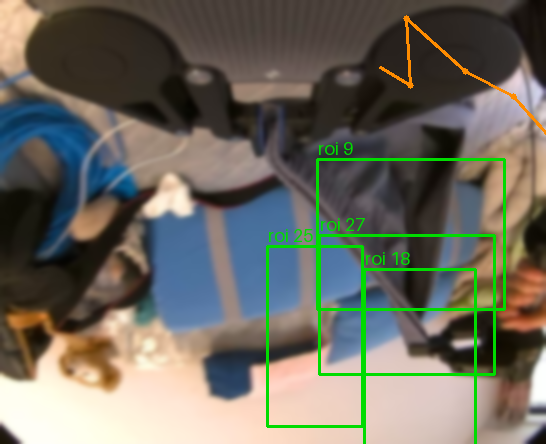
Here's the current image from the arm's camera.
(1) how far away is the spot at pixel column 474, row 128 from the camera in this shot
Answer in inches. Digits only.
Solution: 19.5
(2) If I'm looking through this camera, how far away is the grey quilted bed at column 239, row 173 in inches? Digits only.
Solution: 20.6
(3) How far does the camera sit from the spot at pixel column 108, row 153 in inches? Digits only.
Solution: 14.5
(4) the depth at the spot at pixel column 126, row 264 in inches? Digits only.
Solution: 19.9
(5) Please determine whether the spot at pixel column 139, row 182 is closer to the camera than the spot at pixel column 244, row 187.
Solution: Yes
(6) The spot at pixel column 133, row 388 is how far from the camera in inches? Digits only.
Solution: 26.9
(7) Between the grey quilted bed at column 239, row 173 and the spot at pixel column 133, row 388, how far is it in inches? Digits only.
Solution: 35.4
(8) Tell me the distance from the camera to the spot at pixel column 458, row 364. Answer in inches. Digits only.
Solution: 7.4
